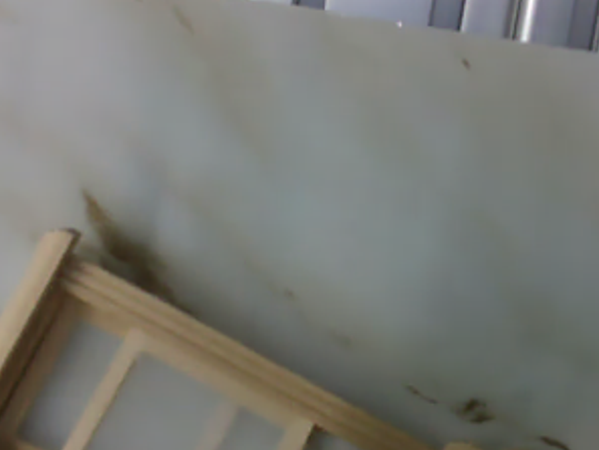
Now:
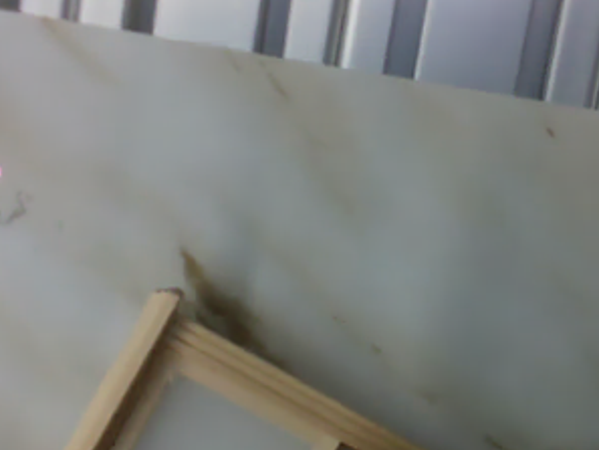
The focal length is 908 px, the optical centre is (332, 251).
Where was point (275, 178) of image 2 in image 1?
[180, 115]
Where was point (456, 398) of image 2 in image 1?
[373, 344]
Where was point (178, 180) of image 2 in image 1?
[78, 118]
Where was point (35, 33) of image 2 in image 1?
out of view
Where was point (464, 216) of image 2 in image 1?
[378, 154]
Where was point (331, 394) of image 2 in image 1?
[243, 341]
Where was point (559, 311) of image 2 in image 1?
[478, 252]
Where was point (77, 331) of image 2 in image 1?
out of view
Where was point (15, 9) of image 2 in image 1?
out of view
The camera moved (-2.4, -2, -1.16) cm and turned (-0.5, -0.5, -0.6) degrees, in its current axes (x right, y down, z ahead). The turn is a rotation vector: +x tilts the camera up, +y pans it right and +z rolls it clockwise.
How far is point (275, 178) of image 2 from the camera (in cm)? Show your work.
Same point in image 1: (180, 115)
Lens distortion: small
With the camera's turn undone = (180, 115) rotated by (0.5, 0.5, 0.6) degrees = (189, 106)
Shift in x = 189 − 275 = -86 px
Pixels from centre = 189 − 332 = -143 px
Depth = (focal length × move right − pixels from centre × move ahead) / shift = (908 × (-2.4) − (-143) × (-1.16)) / (-86) = (-2179.2 − 165.88) / (-86) = -2345.08 / (-86) = 27.3 cm
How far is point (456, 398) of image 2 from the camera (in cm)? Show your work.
Same point in image 1: (373, 344)
Lens distortion: small
With the camera's turn undone = (373, 344) rotated by (0.5, 0.5, 0.6) degrees = (380, 337)
Shift in x = 380 − 456 = -76 px
Pixels from centre = 380 − 332 = 48 px
Depth = (focal length × move right − pixels from centre × move ahead) / shift = (908 × (-2.4) − 48 × (-1.16)) / (-76) = (-2179.2 − (-55.68)) / (-76) = -2123.52 / (-76) = 27.9 cm
